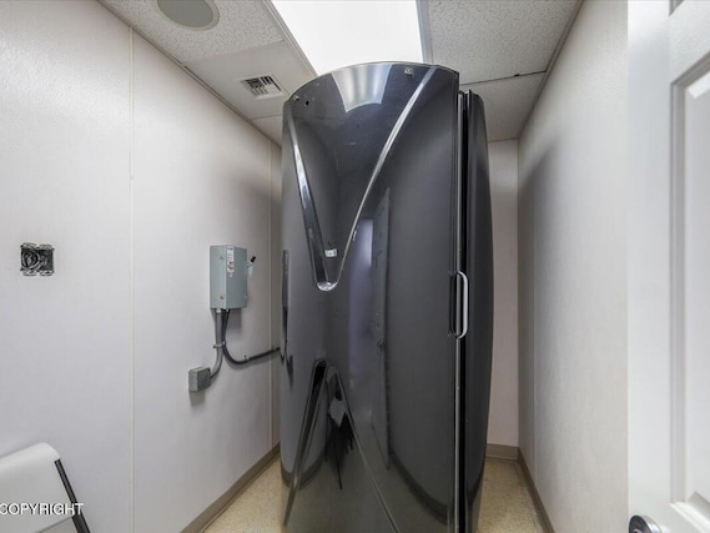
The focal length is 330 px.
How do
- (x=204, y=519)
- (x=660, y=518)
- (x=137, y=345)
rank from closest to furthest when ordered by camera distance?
(x=660, y=518) < (x=137, y=345) < (x=204, y=519)

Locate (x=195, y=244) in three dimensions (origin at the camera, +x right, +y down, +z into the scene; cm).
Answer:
(-87, -12, 177)

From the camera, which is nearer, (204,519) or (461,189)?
(461,189)

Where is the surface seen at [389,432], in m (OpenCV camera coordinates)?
(0.14, 0.66, 1.32)

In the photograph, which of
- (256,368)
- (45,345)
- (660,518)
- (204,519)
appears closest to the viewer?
(660,518)

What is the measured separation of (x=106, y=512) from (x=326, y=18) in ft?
7.38

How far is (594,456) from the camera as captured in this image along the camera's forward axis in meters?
1.19

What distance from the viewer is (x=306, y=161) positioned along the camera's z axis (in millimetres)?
1467

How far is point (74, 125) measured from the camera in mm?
1177

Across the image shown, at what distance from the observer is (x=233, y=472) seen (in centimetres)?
201

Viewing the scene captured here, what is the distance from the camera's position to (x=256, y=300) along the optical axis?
2291 millimetres

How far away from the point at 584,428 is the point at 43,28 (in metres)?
2.40

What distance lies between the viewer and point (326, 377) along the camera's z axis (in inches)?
55.1

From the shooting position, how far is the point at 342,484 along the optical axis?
1.38m

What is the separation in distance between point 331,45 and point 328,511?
218 centimetres

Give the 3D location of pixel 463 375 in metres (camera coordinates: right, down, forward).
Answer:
(0.46, 0.46, 1.41)

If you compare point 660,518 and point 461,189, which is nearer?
point 660,518

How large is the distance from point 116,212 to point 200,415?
3.68 feet

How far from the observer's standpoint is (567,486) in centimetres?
146

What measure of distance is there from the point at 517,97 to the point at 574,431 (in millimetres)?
1824

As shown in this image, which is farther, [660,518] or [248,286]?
[248,286]

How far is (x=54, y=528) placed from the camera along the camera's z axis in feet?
3.34

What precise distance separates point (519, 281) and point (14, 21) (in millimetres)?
2878
